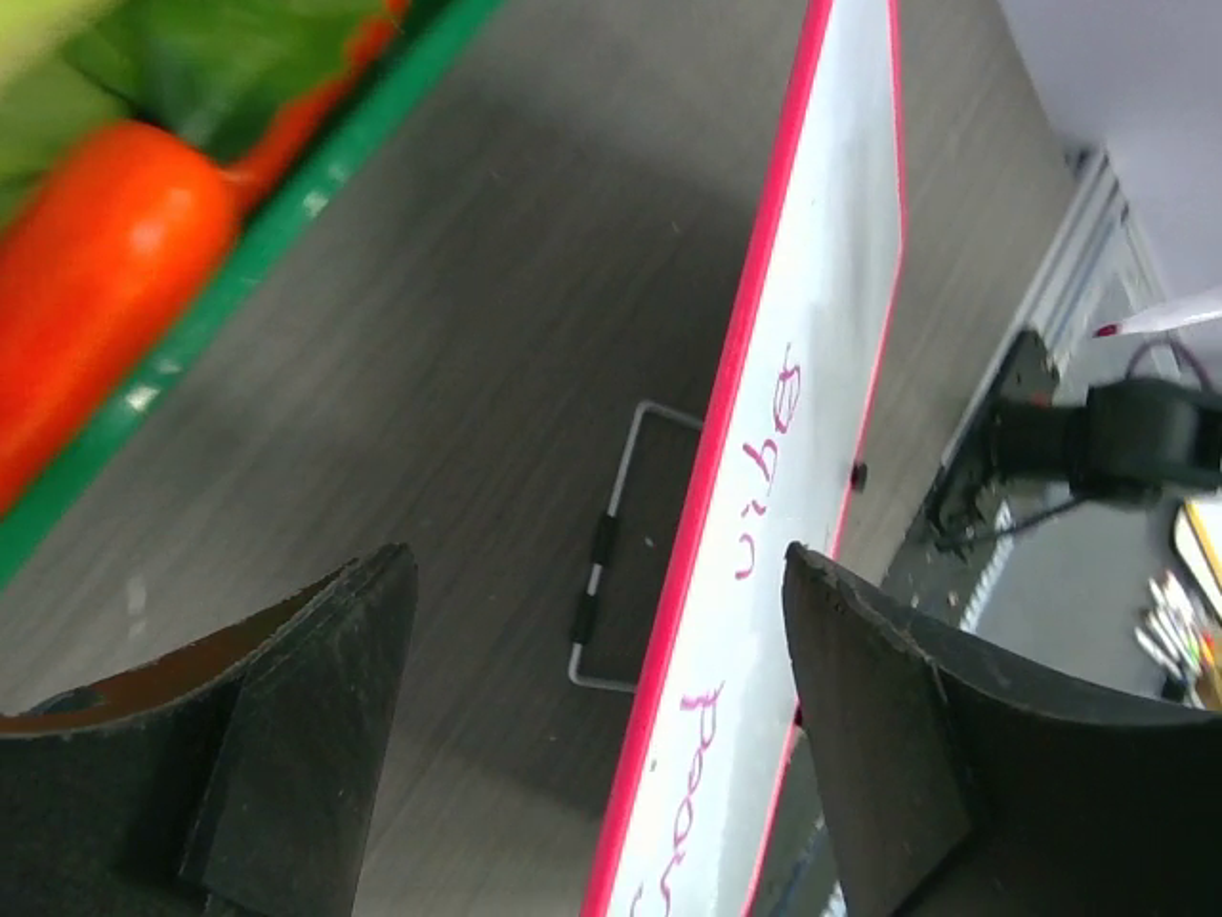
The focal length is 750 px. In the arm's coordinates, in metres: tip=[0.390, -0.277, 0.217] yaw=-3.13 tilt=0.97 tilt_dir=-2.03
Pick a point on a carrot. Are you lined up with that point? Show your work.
Carrot: pixel (134, 220)
Where the gripper would land, going straight down: (337, 485)
Error right in the image ~ -0.073 m
Error up in the image ~ 0.082 m
Image right, in the arm's axes = (cos(yaw), sin(yaw)) = (cos(-3.13), sin(-3.13)) = (-1.000, -0.012)
Image up, in the arm's axes = (-sin(yaw), cos(yaw)) = (0.012, -1.000)
Move = error right * image right + error up * image up = -0.073 * (-1.000, -0.012) + 0.082 * (0.012, -1.000) = (0.074, -0.081) m
New position = tip + move = (0.390, -0.277) + (0.074, -0.081) = (0.464, -0.358) m
Length of the move = sqrt(0.074**2 + (-0.081)**2) = 0.110 m
Lined up (within 0.02 m)? 0.110 >= 0.02, so no
